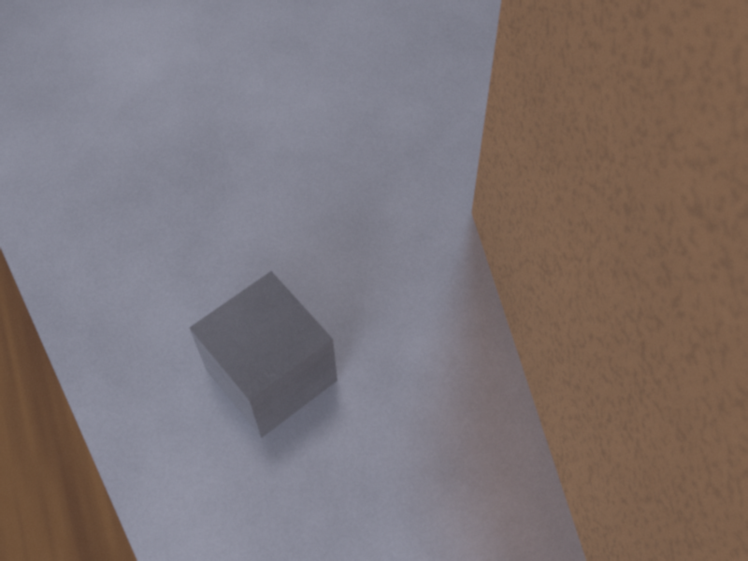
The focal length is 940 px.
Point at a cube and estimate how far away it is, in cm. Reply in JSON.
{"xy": [266, 352], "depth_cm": 22.2}
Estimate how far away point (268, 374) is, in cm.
21.9
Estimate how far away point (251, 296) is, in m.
0.230
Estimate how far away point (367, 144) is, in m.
0.283
